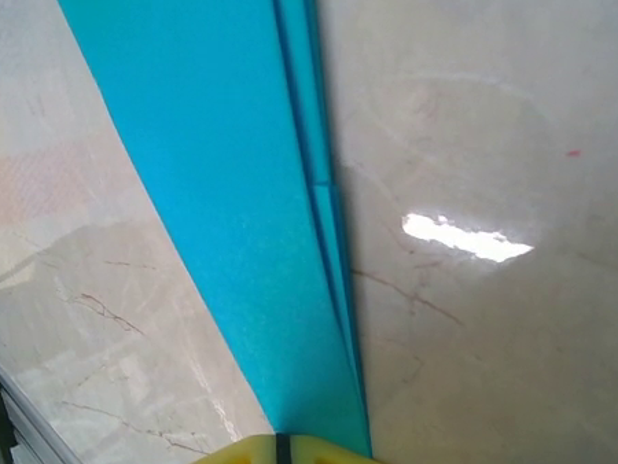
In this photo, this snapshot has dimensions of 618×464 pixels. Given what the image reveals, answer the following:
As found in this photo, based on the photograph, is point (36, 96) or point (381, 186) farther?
point (36, 96)

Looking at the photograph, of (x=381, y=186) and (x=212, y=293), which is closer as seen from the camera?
(x=381, y=186)

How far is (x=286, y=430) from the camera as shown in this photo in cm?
9.1

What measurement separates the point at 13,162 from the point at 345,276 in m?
0.122

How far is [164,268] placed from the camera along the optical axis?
4.18 inches

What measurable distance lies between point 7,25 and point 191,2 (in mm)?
78

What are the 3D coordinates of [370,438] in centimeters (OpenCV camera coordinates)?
(0.9, 3.0, 7.8)

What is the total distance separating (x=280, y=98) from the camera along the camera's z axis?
66mm

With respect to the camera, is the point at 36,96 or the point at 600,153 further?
the point at 36,96

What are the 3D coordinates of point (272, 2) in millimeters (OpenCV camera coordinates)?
(-4, -26, 62)

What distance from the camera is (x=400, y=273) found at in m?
0.065

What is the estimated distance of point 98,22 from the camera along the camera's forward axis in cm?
8.8

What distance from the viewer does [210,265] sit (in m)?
0.089

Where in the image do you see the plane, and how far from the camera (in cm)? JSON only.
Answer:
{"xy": [216, 179], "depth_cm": 8.0}

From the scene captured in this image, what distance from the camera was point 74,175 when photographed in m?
0.122

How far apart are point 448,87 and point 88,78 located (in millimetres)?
77

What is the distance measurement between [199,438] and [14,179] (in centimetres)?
9.4

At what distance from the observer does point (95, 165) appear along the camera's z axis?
11.3 cm
